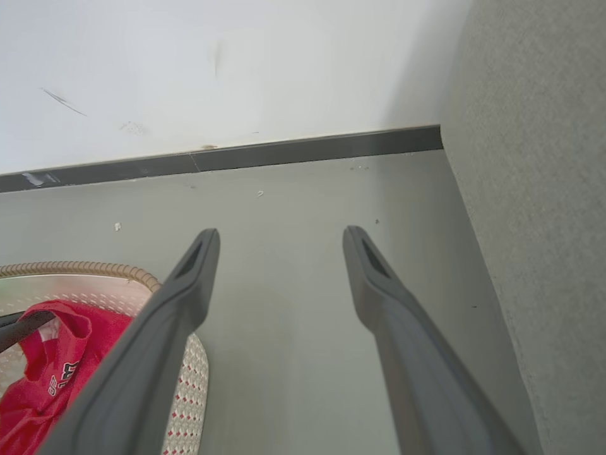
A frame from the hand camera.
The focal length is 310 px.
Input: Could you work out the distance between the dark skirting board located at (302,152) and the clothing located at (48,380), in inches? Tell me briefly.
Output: Around 17.2 inches.
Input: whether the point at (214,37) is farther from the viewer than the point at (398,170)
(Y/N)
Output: N
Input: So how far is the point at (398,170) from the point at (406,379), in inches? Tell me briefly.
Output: roughly 17.7 inches
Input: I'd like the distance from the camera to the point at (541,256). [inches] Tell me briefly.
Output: The point at (541,256) sits about 7.4 inches away.
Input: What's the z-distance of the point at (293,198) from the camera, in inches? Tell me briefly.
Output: About 18.8 inches from the camera.
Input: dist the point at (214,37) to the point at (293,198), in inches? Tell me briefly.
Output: approx 9.3 inches
